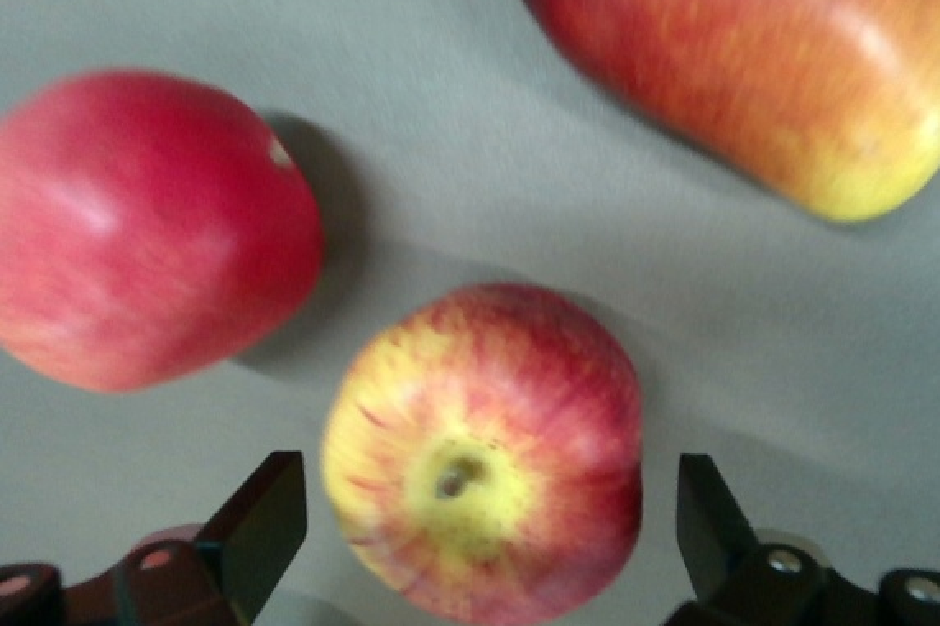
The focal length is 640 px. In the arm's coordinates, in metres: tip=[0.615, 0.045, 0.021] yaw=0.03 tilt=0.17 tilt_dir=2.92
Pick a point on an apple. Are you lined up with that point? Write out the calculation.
Apple: pixel (482, 475)
Spot straight below the gripper: (491, 489)
Offset right in the picture ≈ 0.007 m
Offset up in the picture ≈ 0.018 m
Picture right, in the arm's axes = (cos(yaw), sin(yaw)) = (cos(0.03), sin(0.03)) = (1.000, 0.030)
Picture up, in the arm's axes = (-sin(yaw), cos(yaw)) = (-0.030, 1.000)
Move = offset right · picture right + offset up · picture up = 0.007 · (1.000, 0.030) + 0.018 · (-0.030, 1.000) = (0.006, 0.018) m
New position = tip + move = (0.615, 0.045) + (0.006, 0.018) = (0.621, 0.063) m
Length of the move = √(0.006² + 0.018²) = 0.019 m
Lined up (within 0.02 m)? 0.019 < 0.02, so yes
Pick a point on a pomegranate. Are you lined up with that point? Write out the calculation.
Pomegranate: pixel (147, 227)
Spot straight below the gripper: (491, 489)
Offset right in the picture ≈ -0.063 m
Offset up in the picture ≈ 0.069 m
Picture right, in the arm's axes = (cos(yaw), sin(yaw)) = (cos(0.03), sin(0.03)) = (1.000, 0.030)
Picture up, in the arm's axes = (-sin(yaw), cos(yaw)) = (-0.030, 1.000)
Move = offset right · picture right + offset up · picture up = -0.063 · (1.000, 0.030) + 0.069 · (-0.030, 1.000) = (-0.065, 0.067) m
New position = tip + move = (0.615, 0.045) + (-0.065, 0.067) = (0.550, 0.112) m
Length of the move = √((-0.065)² + 0.067²) = 0.093 m
Lined up (within 0.02 m)? 0.093 ≥ 0.02, so no
